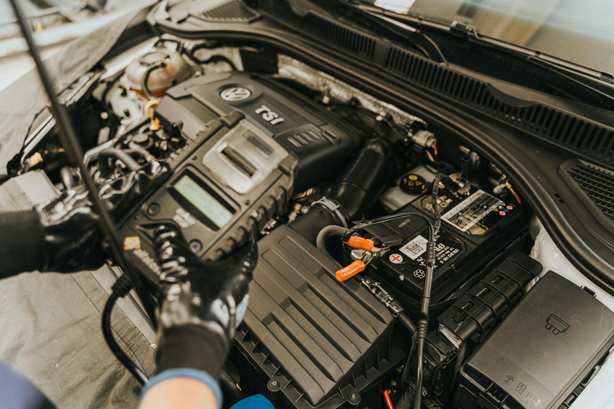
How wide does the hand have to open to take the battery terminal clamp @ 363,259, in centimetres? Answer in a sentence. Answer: Width-wise, the battery terminal clamp @ 363,259 comes in at 5.5 centimetres.
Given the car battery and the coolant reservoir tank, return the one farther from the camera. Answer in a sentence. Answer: Of the car battery and the coolant reservoir tank, the one with the larger depth is the coolant reservoir tank.
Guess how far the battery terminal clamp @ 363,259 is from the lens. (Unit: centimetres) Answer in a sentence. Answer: The estimated depth of the battery terminal clamp @ 363,259 from the camera is 93.3 centimetres.
